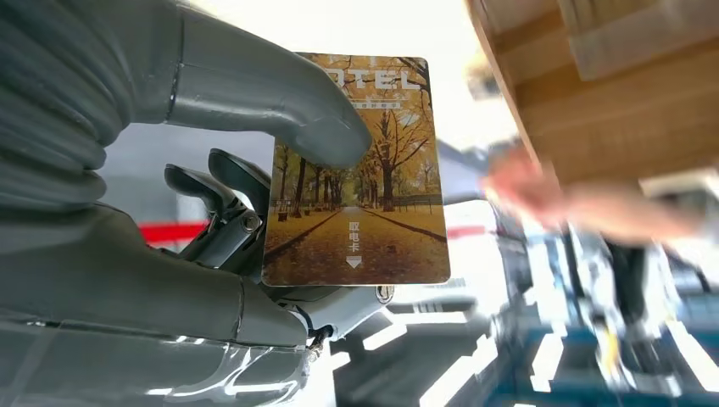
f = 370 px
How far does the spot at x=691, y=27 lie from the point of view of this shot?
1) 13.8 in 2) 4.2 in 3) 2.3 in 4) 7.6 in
2
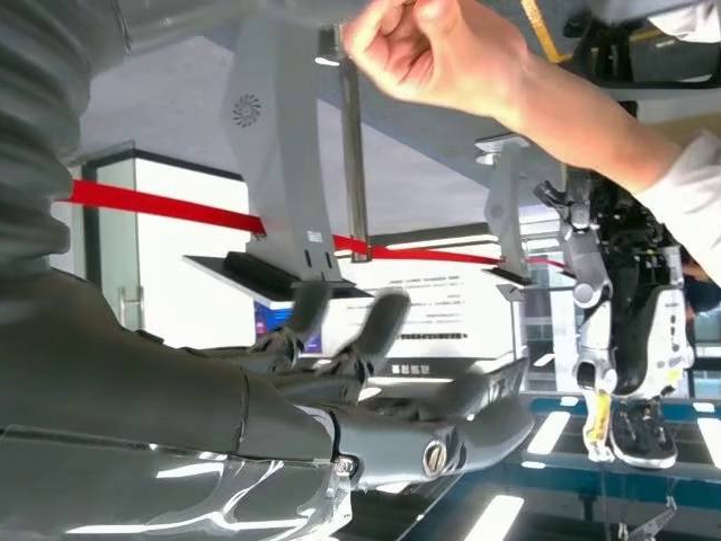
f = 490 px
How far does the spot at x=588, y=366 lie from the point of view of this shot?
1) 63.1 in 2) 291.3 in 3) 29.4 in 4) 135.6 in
1
